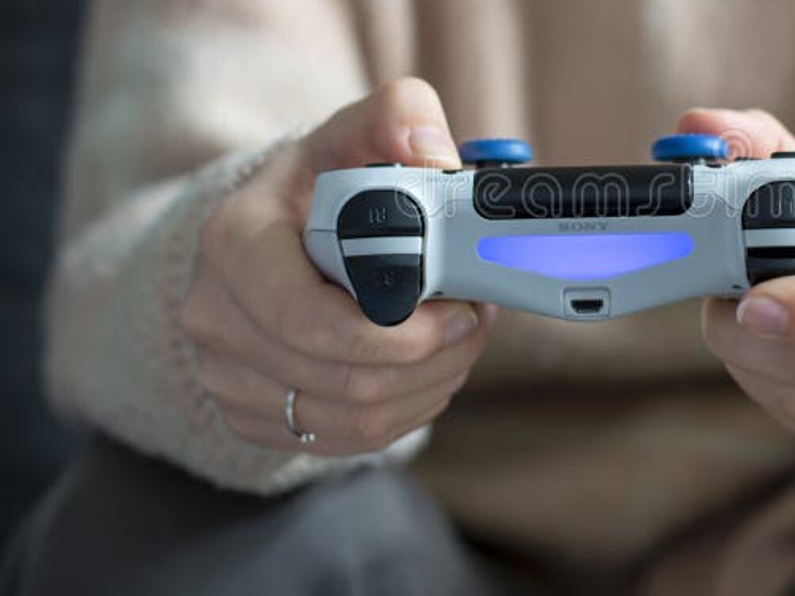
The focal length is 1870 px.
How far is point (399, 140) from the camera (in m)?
0.54
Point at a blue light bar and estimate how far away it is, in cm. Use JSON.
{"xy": [586, 252], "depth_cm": 52.1}
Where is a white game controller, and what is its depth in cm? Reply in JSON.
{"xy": [585, 230], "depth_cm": 51.4}
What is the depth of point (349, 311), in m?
0.53
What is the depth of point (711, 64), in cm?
77.4
